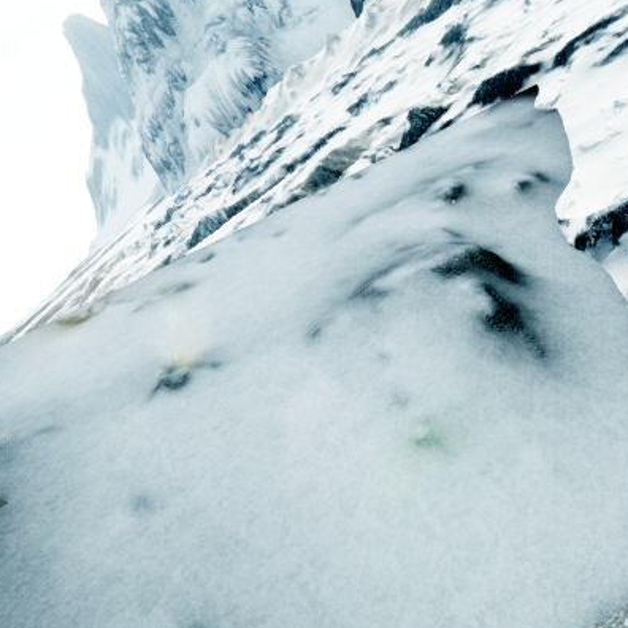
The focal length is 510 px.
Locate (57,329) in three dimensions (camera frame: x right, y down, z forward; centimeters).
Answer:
(-120, 7, 222)

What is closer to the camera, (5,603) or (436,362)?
(5,603)

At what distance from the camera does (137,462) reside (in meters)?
1.27

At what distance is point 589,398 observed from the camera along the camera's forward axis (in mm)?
1265

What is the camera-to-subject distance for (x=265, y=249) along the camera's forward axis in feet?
7.50

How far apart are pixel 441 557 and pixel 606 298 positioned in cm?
94

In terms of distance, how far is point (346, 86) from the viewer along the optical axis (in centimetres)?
878

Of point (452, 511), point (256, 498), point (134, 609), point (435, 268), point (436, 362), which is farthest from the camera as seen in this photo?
point (435, 268)

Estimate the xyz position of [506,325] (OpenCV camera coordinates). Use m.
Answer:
(0.48, 0.04, 1.40)

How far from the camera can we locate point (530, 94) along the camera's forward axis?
298cm

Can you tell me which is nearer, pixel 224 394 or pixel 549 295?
pixel 224 394

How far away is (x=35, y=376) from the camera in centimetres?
183

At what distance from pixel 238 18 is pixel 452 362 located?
20555mm

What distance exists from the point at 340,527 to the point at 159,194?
30807mm

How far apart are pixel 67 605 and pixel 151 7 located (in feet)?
80.7

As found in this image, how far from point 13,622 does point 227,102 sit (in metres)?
18.7

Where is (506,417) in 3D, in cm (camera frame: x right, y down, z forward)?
(43, 25, 123)

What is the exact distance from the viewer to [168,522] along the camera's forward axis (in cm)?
111

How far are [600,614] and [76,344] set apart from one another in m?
1.89

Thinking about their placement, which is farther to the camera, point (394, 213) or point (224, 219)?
point (224, 219)

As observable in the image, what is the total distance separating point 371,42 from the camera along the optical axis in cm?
1074

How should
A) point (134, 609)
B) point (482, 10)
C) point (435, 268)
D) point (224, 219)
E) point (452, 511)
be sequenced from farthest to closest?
point (224, 219) > point (482, 10) > point (435, 268) > point (452, 511) > point (134, 609)

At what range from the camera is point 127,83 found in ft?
75.6
